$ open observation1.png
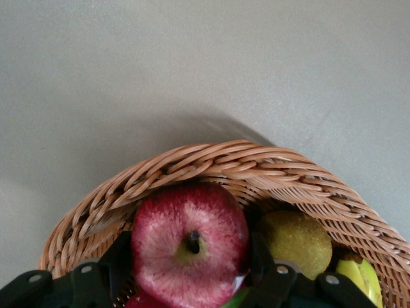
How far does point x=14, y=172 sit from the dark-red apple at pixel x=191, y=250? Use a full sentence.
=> The actual distance between the dark-red apple at pixel x=191, y=250 and point x=14, y=172 is close to 15.9 cm.
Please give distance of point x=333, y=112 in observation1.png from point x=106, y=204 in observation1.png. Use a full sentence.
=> The segment joining point x=333, y=112 in observation1.png and point x=106, y=204 in observation1.png has a length of 18.4 cm.
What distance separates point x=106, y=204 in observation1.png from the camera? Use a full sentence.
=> The camera is separated from point x=106, y=204 in observation1.png by 13.8 cm.
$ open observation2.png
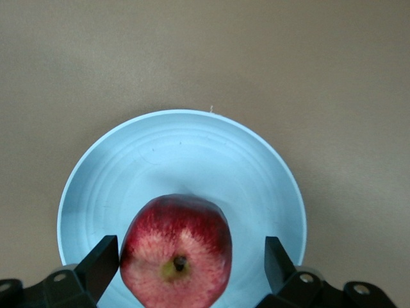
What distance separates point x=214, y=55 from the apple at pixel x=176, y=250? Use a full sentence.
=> The real-world distance between point x=214, y=55 and the apple at pixel x=176, y=250 is approximately 15.6 cm.
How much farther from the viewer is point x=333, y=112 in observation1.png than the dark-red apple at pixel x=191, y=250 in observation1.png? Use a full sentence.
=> Point x=333, y=112 in observation1.png is more remote from the camera than the dark-red apple at pixel x=191, y=250 in observation1.png by 6.7 cm.
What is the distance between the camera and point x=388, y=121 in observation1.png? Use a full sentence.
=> Relative to the camera, point x=388, y=121 in observation1.png sits at a depth of 21.0 cm.
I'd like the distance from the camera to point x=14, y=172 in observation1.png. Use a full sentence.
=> The distance between the lens and point x=14, y=172 in observation1.png is 19.4 cm.
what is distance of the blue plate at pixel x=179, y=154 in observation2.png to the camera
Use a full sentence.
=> The distance from the camera to the blue plate at pixel x=179, y=154 in observation2.png is 21.1 cm.
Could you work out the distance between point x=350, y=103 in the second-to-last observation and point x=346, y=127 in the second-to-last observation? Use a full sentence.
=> The real-world distance between point x=350, y=103 in the second-to-last observation and point x=346, y=127 in the second-to-last observation is approximately 2.0 cm.
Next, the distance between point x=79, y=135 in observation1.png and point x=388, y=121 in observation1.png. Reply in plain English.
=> Straight-line distance, point x=79, y=135 in observation1.png to point x=388, y=121 in observation1.png: 25.4 cm.
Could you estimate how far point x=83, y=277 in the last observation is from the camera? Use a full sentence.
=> Looking through the camera, point x=83, y=277 in the last observation is about 11.3 cm away.
